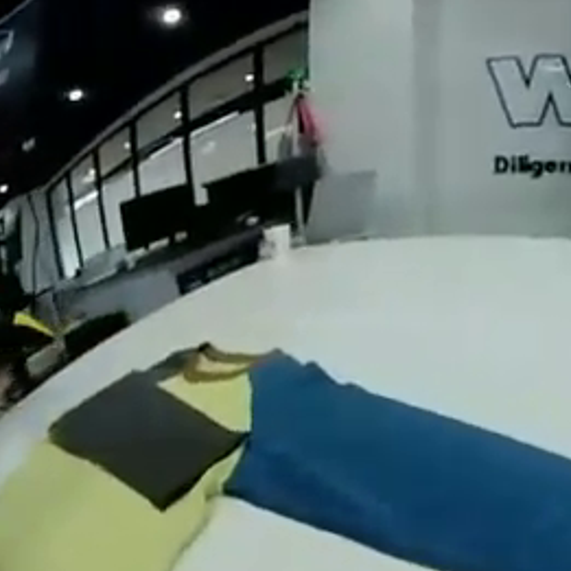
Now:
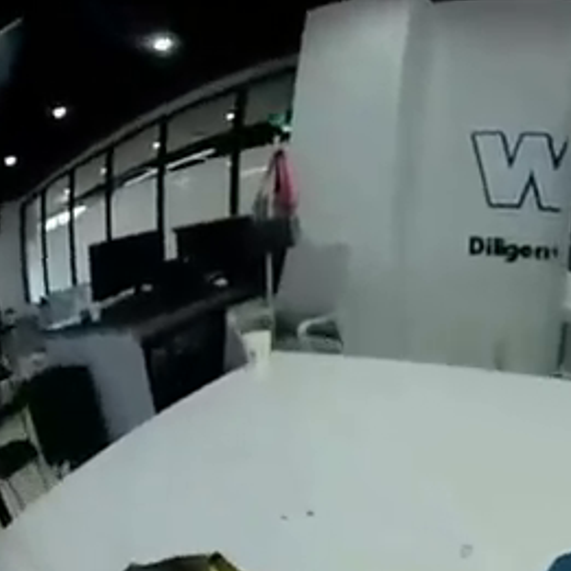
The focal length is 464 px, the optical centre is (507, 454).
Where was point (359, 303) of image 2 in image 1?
[389, 223]
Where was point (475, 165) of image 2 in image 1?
[493, 89]
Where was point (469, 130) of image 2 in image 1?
[484, 57]
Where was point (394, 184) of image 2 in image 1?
[415, 113]
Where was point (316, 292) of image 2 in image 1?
[345, 216]
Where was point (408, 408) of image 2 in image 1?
[410, 259]
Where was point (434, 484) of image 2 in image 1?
[418, 291]
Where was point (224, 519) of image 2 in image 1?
[223, 333]
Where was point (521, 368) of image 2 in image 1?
hidden
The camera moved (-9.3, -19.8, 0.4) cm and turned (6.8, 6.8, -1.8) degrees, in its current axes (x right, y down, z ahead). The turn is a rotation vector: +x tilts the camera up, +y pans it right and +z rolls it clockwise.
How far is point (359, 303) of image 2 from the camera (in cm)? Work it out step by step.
Same point in image 1: (389, 223)
Lens distortion: too large to triangulate
Estimated depth ≈ 241.1 cm
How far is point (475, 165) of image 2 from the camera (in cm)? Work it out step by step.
Same point in image 1: (493, 89)
Lens distortion: too large to triangulate
Estimated depth ≈ 220.6 cm
